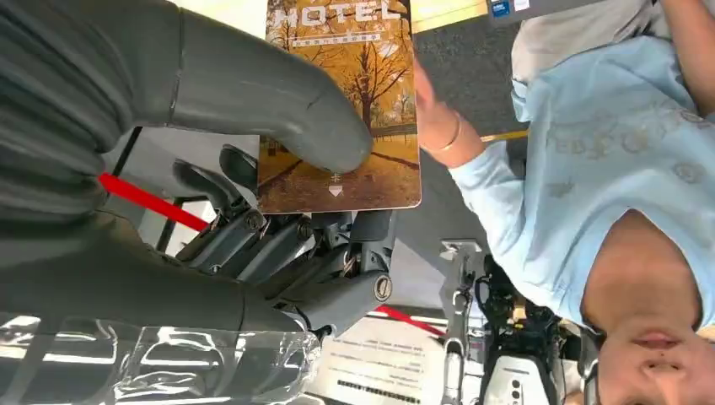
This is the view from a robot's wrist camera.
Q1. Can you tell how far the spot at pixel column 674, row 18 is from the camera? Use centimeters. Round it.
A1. 58 centimeters

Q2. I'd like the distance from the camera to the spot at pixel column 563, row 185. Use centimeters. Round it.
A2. 63 centimeters

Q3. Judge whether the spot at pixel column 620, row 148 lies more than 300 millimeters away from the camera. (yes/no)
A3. yes

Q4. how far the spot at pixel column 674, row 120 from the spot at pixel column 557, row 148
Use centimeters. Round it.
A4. 17 centimeters

